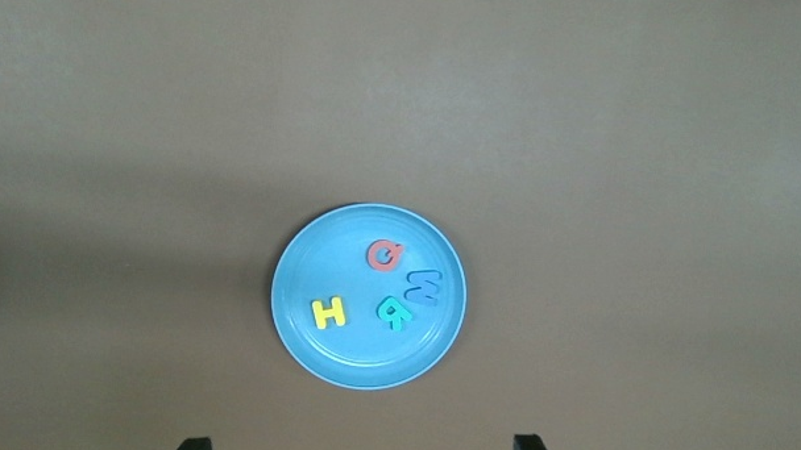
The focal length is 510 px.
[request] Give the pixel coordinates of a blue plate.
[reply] (328, 262)
